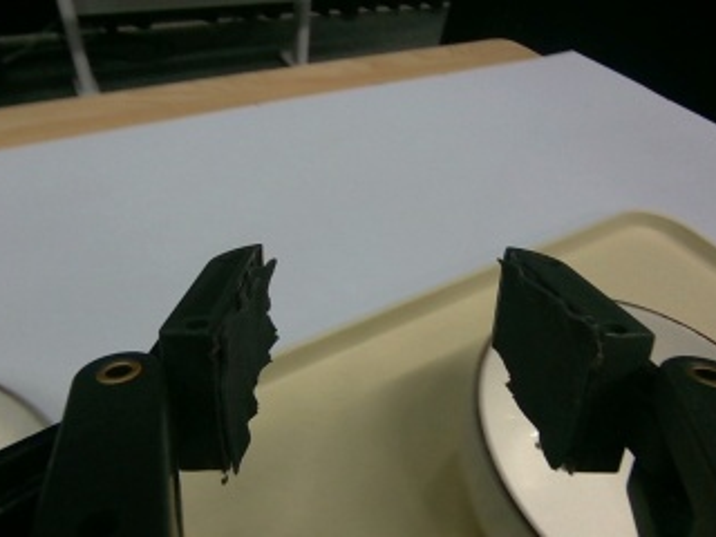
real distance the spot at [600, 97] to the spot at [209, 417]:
0.539 metres
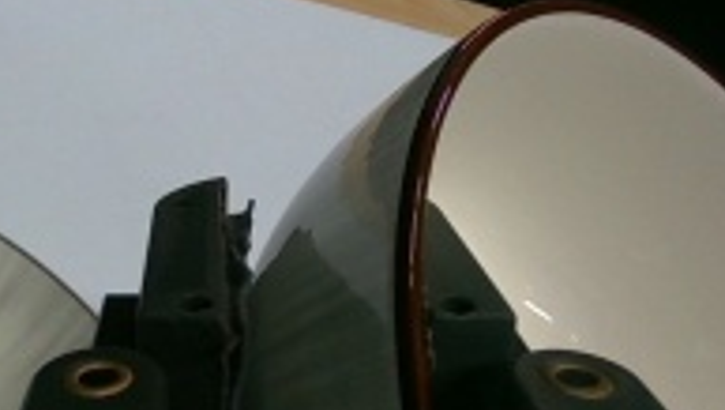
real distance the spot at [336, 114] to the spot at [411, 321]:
0.323 metres
